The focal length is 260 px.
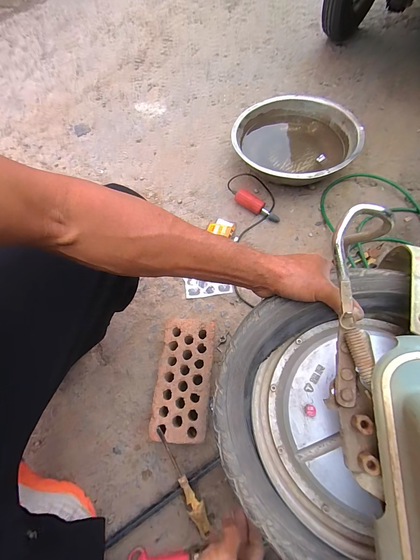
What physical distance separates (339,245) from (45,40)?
211.7 cm

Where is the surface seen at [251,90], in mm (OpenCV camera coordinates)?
(179, -816, 1113)

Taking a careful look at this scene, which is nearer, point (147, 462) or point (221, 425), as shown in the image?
point (221, 425)

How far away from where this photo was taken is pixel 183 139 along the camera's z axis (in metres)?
0.958

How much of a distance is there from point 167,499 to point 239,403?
33.5cm

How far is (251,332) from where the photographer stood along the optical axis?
1.077ft

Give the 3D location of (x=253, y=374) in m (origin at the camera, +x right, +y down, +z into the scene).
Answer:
(0.055, 0.119, 0.326)

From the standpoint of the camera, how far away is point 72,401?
0.590m

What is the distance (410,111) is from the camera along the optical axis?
1012 millimetres

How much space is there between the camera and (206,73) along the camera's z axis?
1163mm

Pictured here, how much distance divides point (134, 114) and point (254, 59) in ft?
2.195

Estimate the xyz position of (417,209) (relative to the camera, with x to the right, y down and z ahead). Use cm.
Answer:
(64.6, -21.8, 80.2)

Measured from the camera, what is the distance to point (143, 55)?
1220 millimetres

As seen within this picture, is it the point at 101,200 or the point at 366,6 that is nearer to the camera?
the point at 101,200

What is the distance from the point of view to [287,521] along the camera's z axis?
0.279 metres

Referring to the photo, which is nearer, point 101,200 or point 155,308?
point 101,200

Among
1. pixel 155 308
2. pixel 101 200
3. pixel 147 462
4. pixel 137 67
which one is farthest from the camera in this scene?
pixel 137 67

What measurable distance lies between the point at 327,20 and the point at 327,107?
2.297 ft

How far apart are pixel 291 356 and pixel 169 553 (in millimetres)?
460

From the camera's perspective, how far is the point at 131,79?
1.153 meters

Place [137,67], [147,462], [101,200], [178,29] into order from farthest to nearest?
[178,29], [137,67], [147,462], [101,200]

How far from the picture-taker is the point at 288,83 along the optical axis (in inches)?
44.86

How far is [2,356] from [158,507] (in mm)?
395
